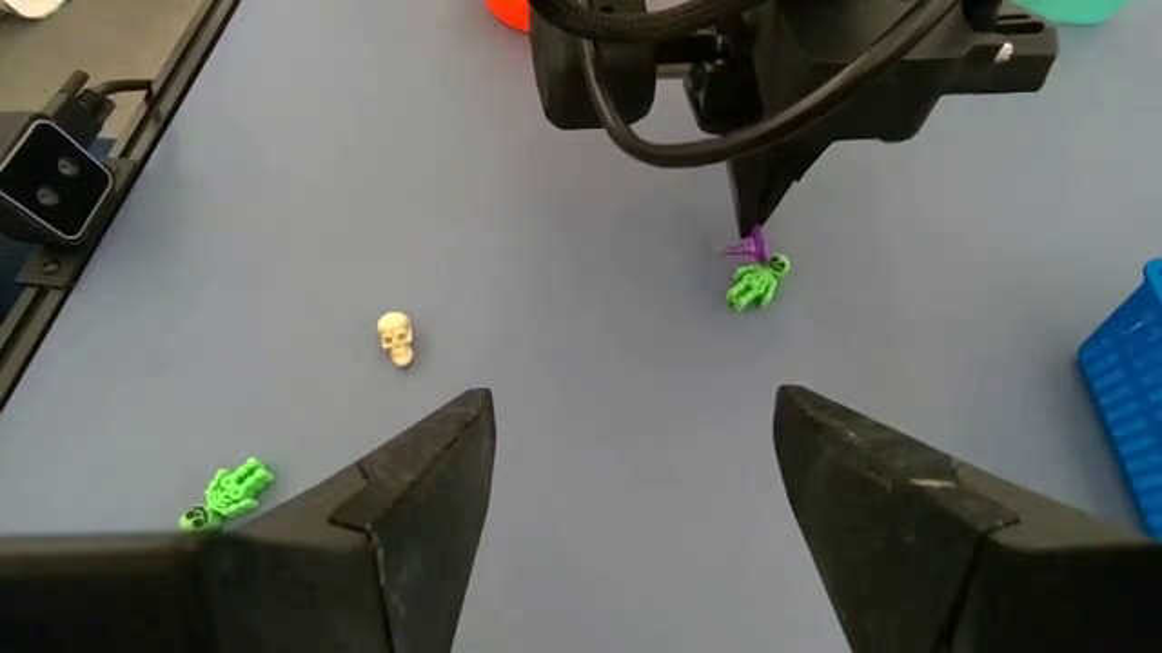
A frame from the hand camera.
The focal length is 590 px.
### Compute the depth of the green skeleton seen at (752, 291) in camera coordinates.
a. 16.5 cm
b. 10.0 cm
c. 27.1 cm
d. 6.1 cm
c

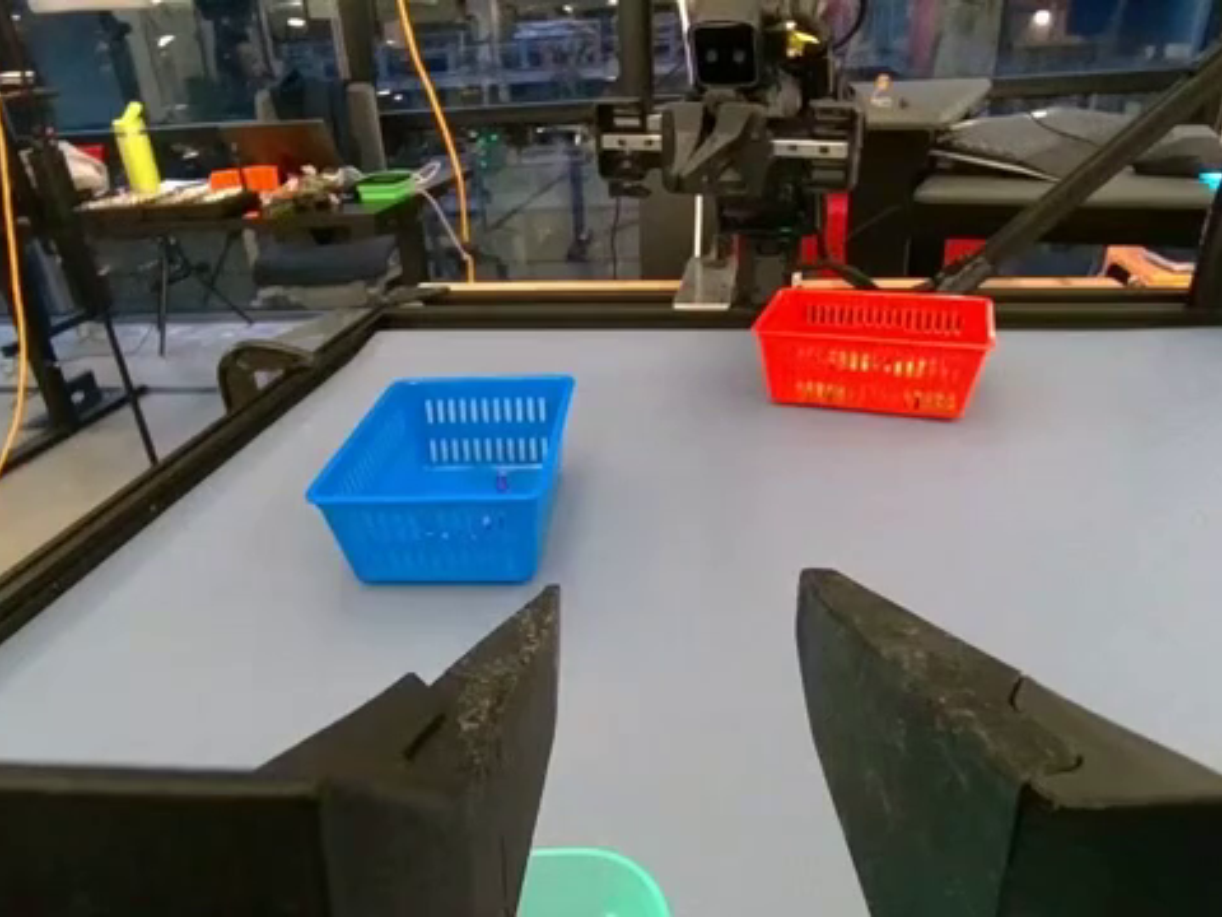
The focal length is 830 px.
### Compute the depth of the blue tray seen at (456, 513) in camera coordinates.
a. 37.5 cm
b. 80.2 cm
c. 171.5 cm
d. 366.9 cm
a

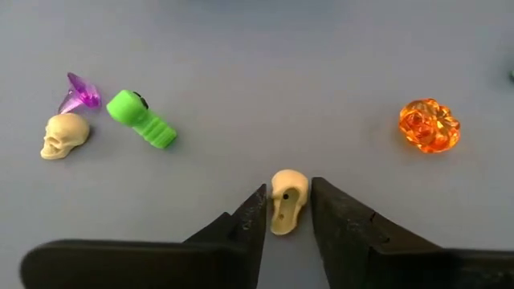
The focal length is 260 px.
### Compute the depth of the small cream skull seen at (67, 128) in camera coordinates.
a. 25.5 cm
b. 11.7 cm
b

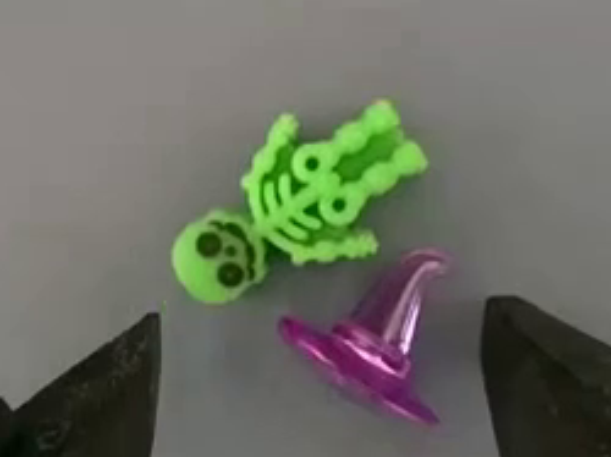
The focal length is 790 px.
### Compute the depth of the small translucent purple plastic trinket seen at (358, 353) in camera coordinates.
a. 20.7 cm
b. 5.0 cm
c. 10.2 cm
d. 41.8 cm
c

